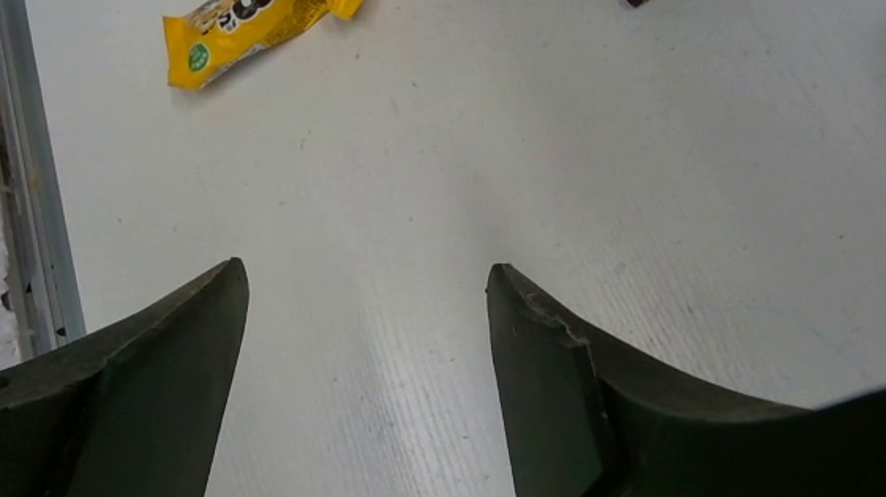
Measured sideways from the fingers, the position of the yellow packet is 0.060 m to the left.
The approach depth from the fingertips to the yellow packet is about 0.205 m.
